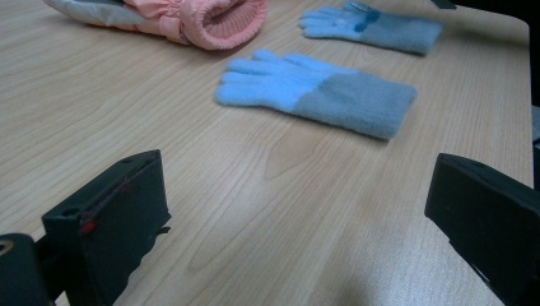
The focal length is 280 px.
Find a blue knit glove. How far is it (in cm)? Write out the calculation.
Location: (340, 97)
Edge pixels: (225, 71), (407, 110)
Size in the image = √((407 - 225)² + (110 - 71)²) = 186 px
Real size ≈ 13.3 cm
Distance from the camera = focal length · real size / size in the image = 280 · 13.3 / 186 = 20.0 cm
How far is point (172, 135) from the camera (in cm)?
17.3
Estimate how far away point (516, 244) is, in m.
0.061
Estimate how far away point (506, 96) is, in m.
0.215
